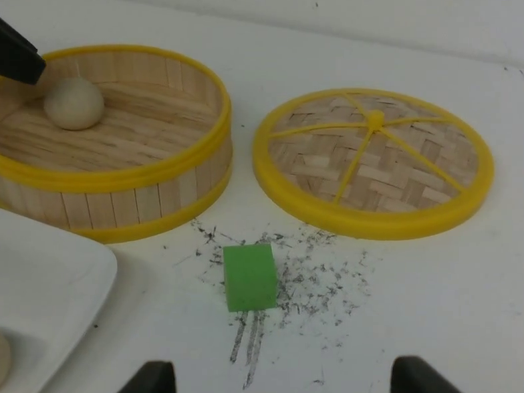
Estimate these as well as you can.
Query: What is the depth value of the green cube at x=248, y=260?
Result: 43.2 cm.
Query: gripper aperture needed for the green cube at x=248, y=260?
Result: Maybe 3.6 cm.
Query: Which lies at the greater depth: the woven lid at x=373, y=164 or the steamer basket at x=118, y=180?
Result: The woven lid is deeper.
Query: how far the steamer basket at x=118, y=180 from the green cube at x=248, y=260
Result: That's roughly 11.6 cm.
